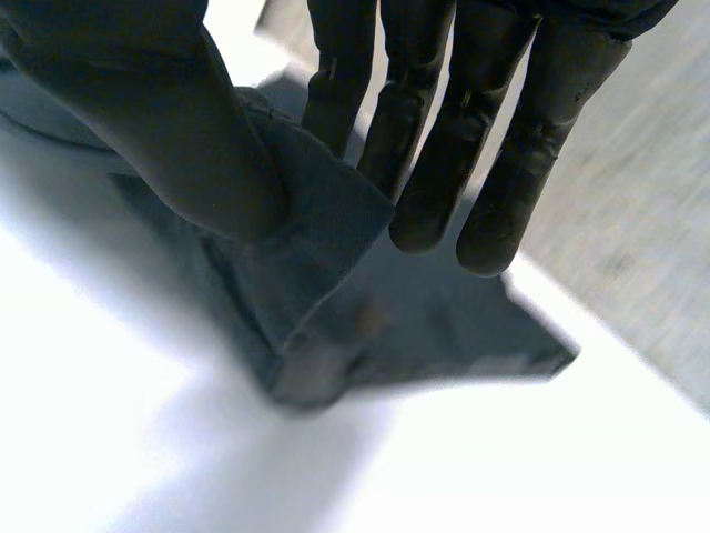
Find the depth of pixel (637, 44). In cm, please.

The z-distance from the camera to pixel (637, 44) is 51.7 cm.

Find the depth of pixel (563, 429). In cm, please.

The z-distance from the camera to pixel (563, 429) is 51.7 cm.

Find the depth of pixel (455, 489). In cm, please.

The z-distance from the camera to pixel (455, 489) is 40.5 cm.

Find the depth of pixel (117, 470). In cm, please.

The z-distance from the camera to pixel (117, 470) is 29.5 cm.

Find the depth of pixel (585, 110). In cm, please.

The z-distance from the camera to pixel (585, 110) is 55.3 cm.

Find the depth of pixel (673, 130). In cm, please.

The z-distance from the camera to pixel (673, 130) is 50.0 cm.

